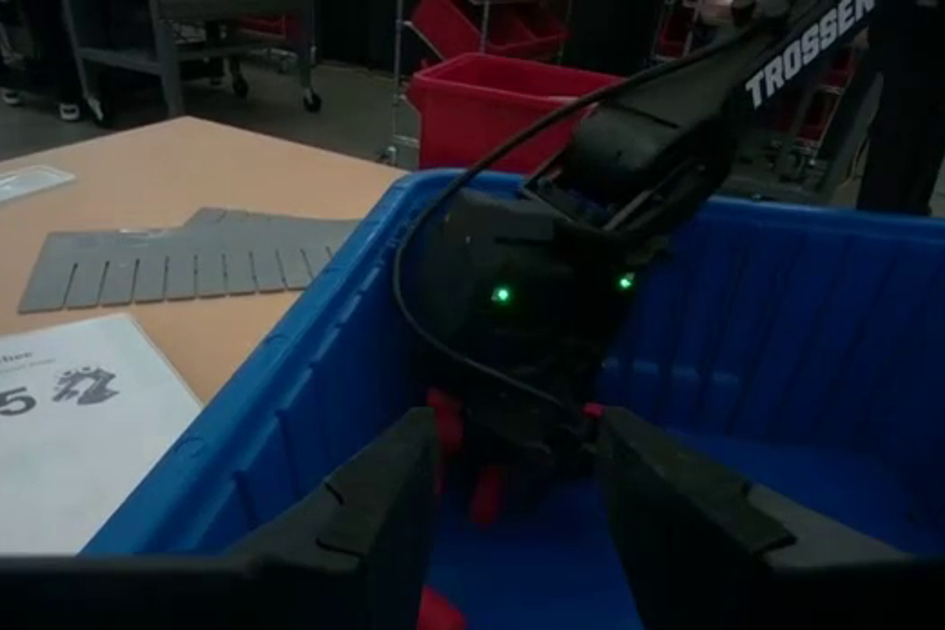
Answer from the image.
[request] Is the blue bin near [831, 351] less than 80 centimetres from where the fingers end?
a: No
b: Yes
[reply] b
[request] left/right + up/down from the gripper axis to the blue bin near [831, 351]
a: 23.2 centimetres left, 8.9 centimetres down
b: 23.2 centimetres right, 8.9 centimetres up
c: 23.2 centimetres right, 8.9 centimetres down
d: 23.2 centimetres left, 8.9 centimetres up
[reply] c
